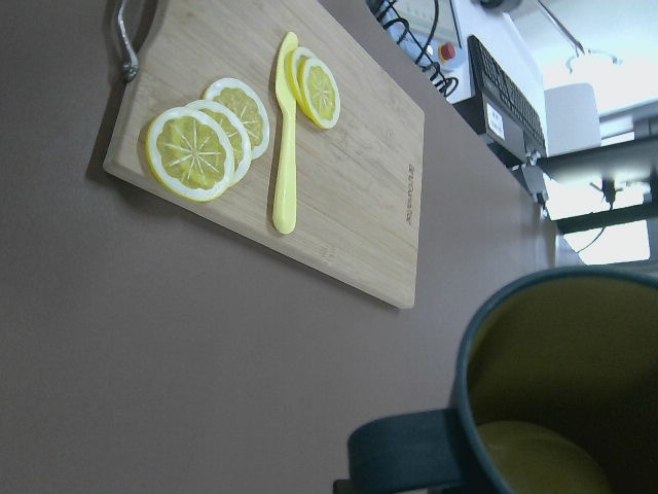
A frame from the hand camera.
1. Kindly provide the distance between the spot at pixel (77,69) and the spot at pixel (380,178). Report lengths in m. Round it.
Just about 0.28m.
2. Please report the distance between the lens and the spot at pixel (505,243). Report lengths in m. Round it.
Around 0.78m.
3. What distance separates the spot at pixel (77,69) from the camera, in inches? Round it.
11in from the camera.
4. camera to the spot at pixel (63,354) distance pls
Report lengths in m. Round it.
Roughly 0.24m.
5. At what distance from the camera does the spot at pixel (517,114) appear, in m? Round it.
That's 1.19m.
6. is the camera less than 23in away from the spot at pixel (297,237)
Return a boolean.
true
